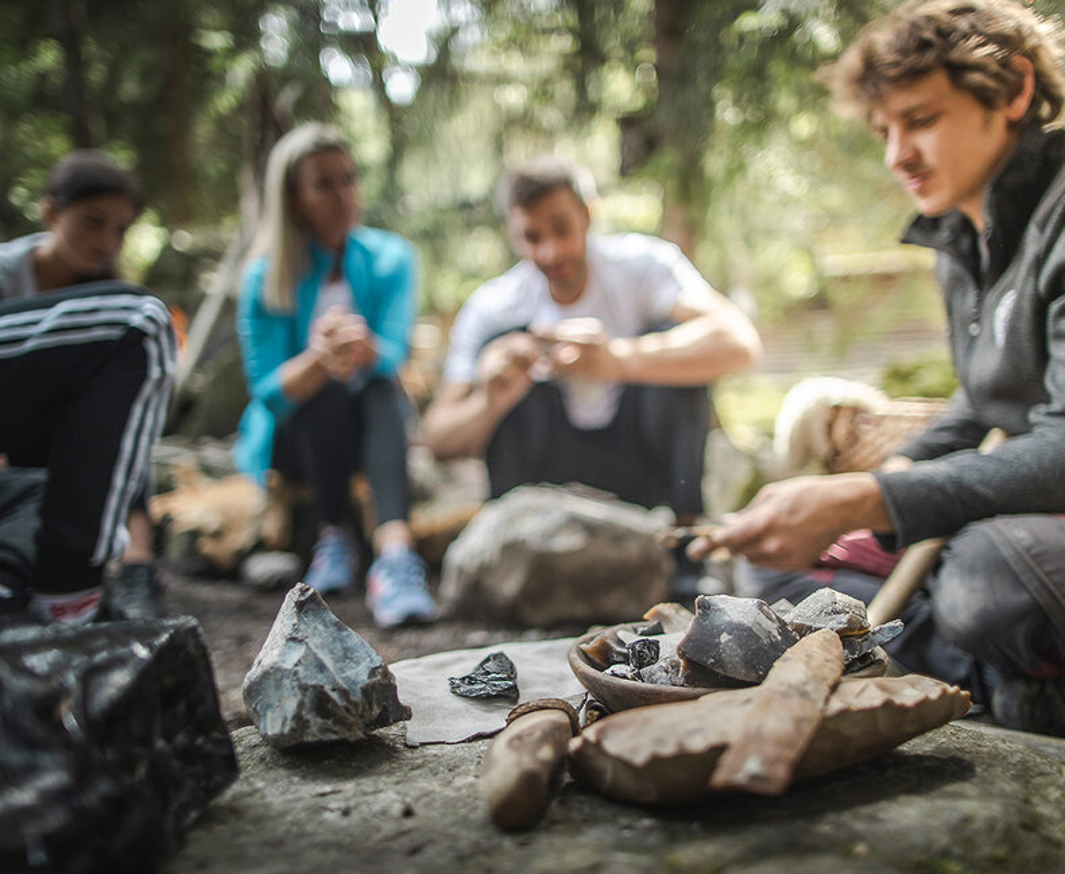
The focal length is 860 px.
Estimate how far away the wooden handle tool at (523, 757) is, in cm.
96.3
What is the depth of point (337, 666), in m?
1.201
